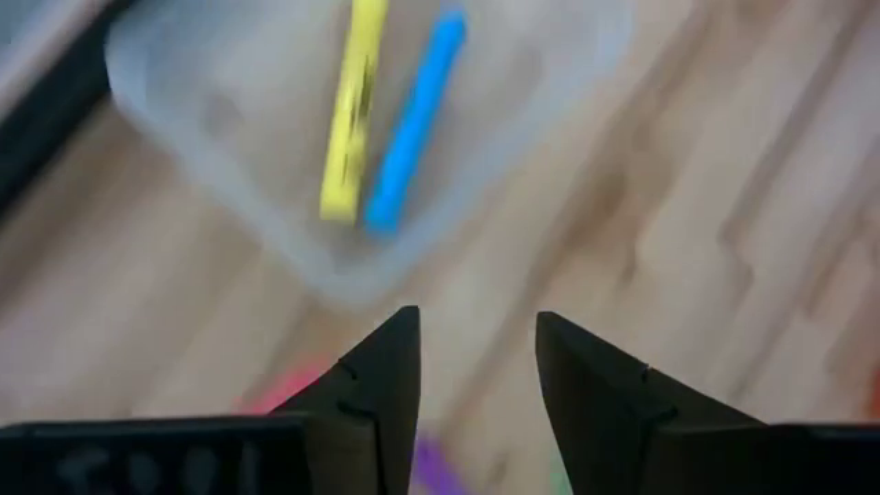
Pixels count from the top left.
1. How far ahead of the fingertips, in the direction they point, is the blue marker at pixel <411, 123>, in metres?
0.13 m.
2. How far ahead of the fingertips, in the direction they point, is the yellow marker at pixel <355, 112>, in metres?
0.12 m.
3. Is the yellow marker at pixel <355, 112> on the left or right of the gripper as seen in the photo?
Left.
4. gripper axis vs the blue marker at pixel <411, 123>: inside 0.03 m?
No.
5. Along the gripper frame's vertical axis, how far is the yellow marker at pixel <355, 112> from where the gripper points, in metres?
Up 0.05 m.
